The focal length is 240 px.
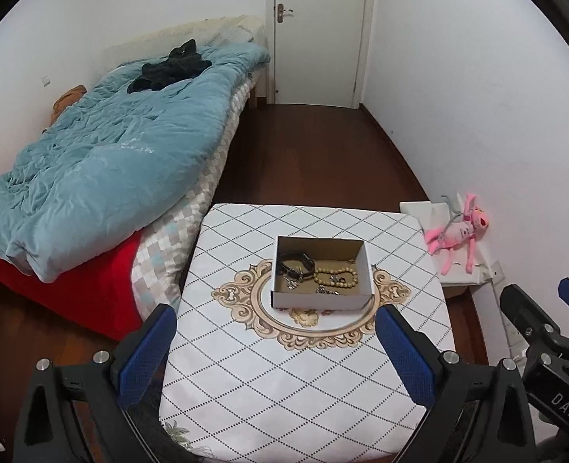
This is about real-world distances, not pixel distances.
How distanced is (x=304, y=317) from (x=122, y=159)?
529 mm

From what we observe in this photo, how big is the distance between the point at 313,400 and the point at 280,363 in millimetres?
89

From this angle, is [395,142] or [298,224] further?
[395,142]

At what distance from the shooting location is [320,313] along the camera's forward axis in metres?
0.436

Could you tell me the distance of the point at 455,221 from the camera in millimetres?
848

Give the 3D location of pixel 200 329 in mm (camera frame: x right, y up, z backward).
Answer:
(-153, -181, -402)

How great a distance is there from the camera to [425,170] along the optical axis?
122.2 cm

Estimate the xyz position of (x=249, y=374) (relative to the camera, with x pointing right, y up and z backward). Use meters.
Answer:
(-0.057, -0.242, -0.357)

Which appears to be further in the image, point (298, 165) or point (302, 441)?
point (298, 165)

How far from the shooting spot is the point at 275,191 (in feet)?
4.317

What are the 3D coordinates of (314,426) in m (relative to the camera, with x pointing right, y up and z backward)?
(0.054, -0.316, -0.300)

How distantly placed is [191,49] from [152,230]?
157.0 centimetres

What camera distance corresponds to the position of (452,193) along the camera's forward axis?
0.986 meters

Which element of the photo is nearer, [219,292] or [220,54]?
[219,292]

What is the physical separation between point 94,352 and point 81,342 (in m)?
0.092

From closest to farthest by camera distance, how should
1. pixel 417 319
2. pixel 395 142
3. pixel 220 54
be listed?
pixel 417 319
pixel 220 54
pixel 395 142

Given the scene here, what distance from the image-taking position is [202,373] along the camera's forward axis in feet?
1.145

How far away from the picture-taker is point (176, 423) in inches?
11.08

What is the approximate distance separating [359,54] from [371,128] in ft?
2.423

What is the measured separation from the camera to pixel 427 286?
473 mm

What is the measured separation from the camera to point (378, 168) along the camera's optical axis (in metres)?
1.522

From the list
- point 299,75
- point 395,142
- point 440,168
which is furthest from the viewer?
point 299,75

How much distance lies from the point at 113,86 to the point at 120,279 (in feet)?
5.466
